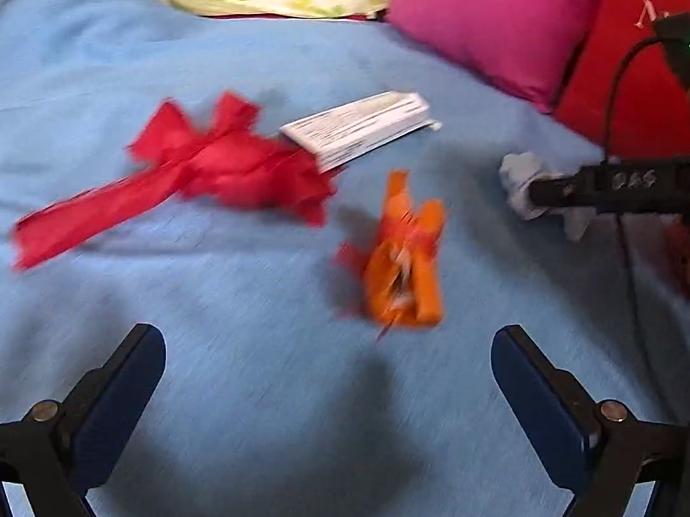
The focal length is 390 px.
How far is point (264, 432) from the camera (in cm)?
12.5
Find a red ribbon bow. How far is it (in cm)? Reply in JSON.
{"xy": [211, 169], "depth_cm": 18.6}
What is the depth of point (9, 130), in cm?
24.8
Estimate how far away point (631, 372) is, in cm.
14.9
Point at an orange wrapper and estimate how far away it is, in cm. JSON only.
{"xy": [404, 258], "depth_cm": 16.5}
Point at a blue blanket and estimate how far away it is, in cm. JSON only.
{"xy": [211, 353], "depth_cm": 14.7}
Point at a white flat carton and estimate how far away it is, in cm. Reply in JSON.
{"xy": [357, 127], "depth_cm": 25.2}
